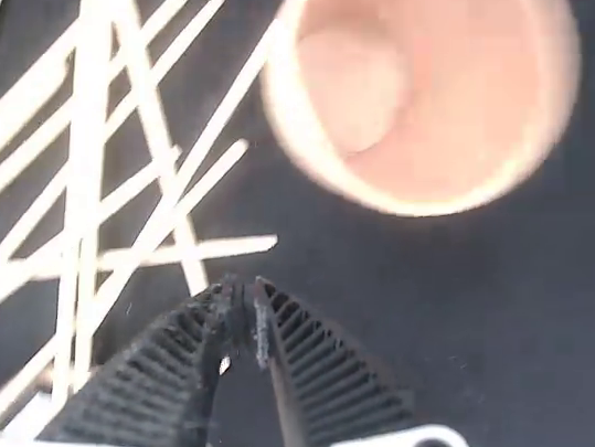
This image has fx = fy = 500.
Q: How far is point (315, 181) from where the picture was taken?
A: Approx. 236 mm
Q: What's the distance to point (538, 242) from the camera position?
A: Approx. 257 mm
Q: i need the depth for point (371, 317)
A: Approx. 251 mm
